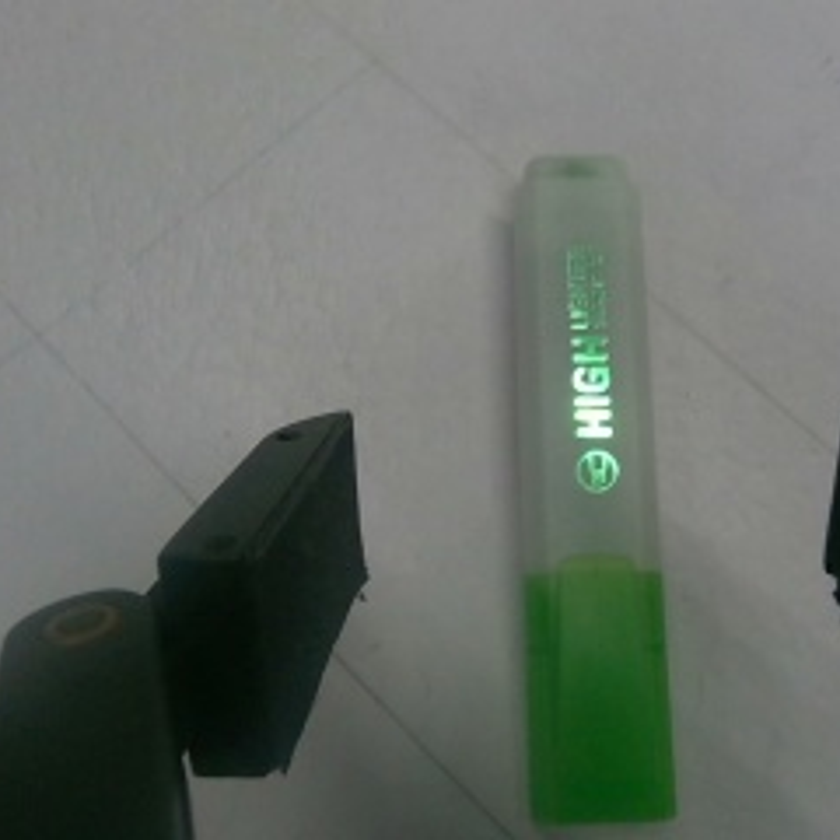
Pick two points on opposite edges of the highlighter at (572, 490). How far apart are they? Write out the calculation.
Real span ≈ 2.3 cm
Opposite edges: (523, 492), (652, 488)
Span in the image = sqrt((652 - 523)^2 + (492 - 488)^2) = 129 px
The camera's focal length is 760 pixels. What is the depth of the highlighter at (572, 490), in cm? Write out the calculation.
Distance = focal length * real span / span in the image = 760 * 2.3 / 129 = 13.6 cm
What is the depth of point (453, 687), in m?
0.139
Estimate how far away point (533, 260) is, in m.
0.146
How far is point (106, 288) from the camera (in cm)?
15.5
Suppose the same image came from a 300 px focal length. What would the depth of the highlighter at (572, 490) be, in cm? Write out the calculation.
Distance = focal length * real span / span in the image = 300 * 2.3 / 129 = 5.3 cm
